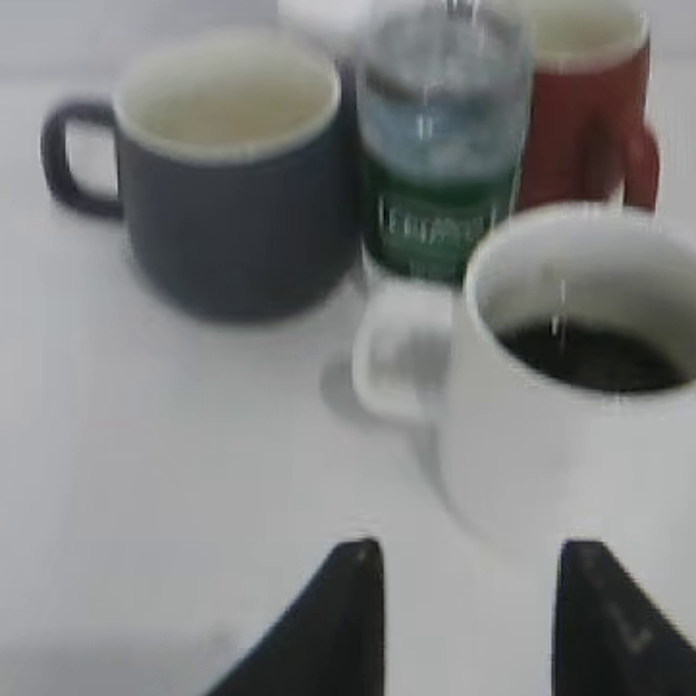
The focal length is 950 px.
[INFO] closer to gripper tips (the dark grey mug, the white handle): The white handle
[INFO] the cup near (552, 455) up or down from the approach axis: Down
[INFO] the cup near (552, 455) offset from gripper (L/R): Right: 1.0 inches
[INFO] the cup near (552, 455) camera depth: 10.4 inches
